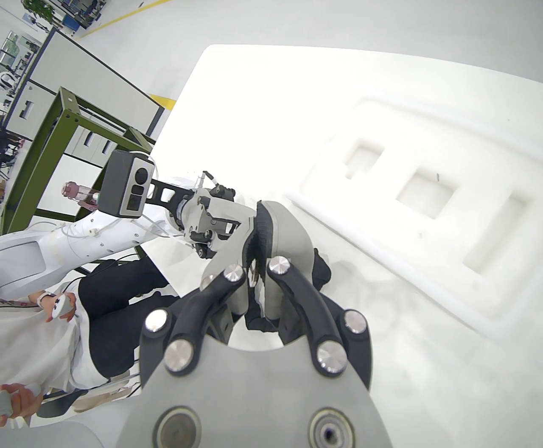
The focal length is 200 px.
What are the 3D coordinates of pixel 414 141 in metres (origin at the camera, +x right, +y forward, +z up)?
(0.199, 0.259, 0.100)

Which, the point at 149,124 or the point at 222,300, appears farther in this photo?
the point at 149,124

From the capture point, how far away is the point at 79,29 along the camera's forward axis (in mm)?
4407

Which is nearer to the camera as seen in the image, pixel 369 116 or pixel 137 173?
pixel 137 173

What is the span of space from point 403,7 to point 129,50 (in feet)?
11.822

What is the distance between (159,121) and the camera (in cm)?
191.8

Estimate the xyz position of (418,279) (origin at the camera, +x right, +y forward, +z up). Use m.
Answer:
(0.179, 0.228, -0.075)

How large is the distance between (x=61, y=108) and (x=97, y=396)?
1.279 m

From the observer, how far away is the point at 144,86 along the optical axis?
2300 millimetres

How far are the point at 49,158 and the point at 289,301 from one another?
3.253ft

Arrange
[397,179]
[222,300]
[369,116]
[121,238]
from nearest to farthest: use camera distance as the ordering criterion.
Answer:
[222,300], [397,179], [369,116], [121,238]

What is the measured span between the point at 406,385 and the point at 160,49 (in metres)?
3.355

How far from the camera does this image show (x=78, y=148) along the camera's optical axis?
1.490 metres

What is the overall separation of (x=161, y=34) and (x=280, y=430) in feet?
11.672

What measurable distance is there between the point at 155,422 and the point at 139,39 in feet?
13.548

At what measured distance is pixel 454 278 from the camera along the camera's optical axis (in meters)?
0.213

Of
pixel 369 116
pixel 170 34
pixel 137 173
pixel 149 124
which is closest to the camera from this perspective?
pixel 137 173

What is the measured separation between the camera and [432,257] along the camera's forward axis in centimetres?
22.8

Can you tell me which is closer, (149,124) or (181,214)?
(181,214)

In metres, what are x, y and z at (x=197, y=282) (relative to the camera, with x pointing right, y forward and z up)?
(-0.149, 0.433, -0.144)

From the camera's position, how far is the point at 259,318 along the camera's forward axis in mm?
340

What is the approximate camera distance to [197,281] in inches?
17.06

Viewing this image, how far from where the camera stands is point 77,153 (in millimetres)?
1496
